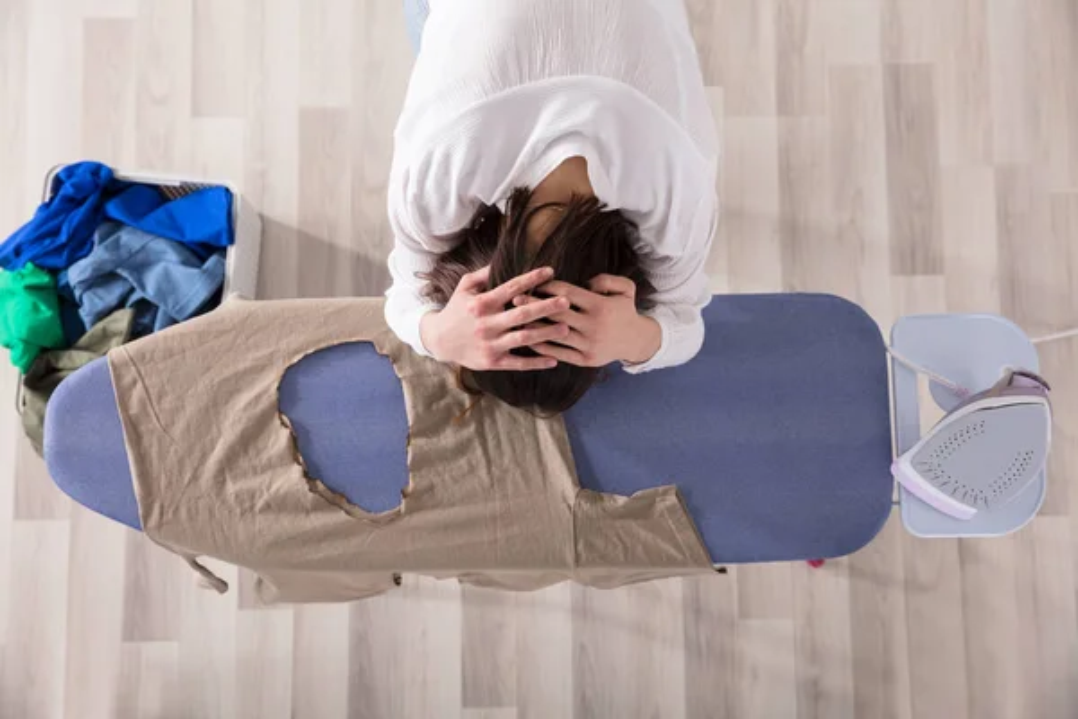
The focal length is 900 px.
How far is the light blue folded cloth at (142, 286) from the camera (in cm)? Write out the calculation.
Edge pixels: (58, 279), (224, 279)
Real size ≈ 30.6 cm
Size in the image = 224 - 58 = 166 px
Depth = focal length * real size / size in the image = 900 * 30.6 / 166 = 165.9 cm
